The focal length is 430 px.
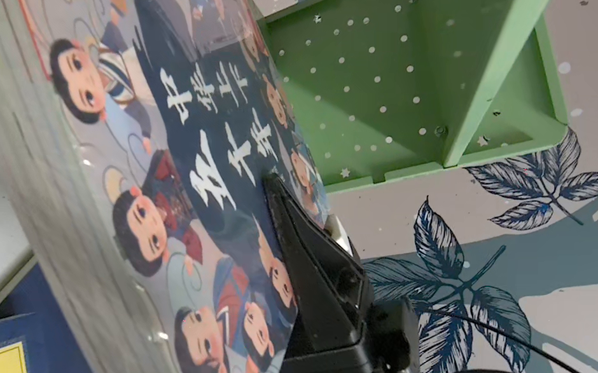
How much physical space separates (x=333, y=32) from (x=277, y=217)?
0.330 metres

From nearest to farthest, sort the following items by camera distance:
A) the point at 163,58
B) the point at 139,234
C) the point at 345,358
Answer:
1. the point at 139,234
2. the point at 163,58
3. the point at 345,358

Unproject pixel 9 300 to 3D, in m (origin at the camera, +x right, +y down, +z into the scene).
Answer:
(-0.169, 0.062, 0.217)

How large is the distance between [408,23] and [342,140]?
0.118 meters

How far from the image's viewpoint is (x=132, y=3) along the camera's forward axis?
0.453 ft

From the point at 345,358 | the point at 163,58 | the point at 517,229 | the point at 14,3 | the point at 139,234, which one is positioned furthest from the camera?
the point at 517,229

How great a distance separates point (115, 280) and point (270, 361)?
0.077 m

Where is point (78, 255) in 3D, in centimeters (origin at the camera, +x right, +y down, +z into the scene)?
(-5.6, 1.6, 9.8)

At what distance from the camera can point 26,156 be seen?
0.093m

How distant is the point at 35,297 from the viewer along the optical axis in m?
0.236

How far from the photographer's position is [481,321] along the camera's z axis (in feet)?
2.492

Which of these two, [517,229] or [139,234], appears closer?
[139,234]

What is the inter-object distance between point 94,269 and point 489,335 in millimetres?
763

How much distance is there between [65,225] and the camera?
0.316 feet

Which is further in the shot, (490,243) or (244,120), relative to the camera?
(490,243)

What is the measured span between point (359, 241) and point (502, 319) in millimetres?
237

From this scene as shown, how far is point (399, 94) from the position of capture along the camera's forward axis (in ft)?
1.536

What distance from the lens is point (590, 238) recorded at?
2.446ft

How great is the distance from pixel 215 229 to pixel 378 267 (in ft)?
2.274

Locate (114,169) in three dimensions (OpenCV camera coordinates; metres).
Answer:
(-0.048, -0.004, 0.104)

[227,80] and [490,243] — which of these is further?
[490,243]

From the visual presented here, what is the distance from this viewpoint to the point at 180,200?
0.435ft

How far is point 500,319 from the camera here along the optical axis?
753 millimetres
